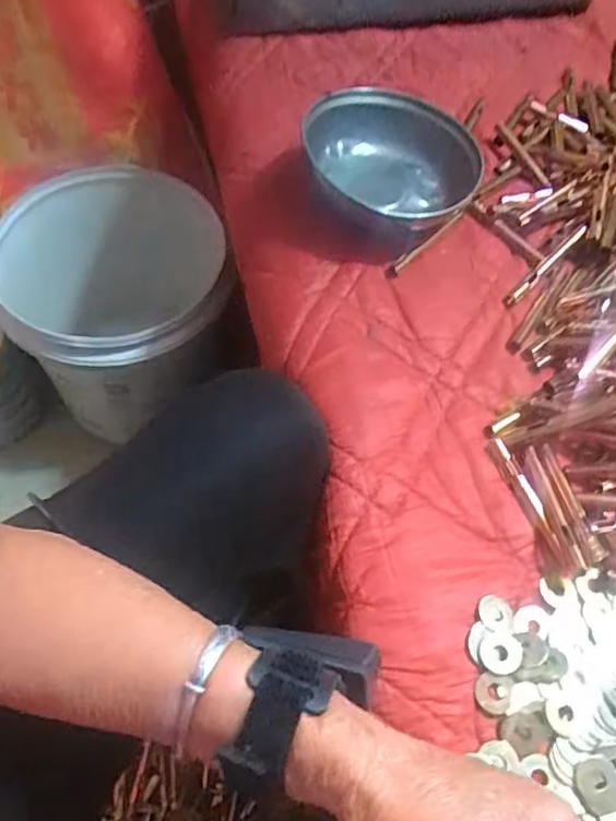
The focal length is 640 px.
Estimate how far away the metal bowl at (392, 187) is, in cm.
49.1
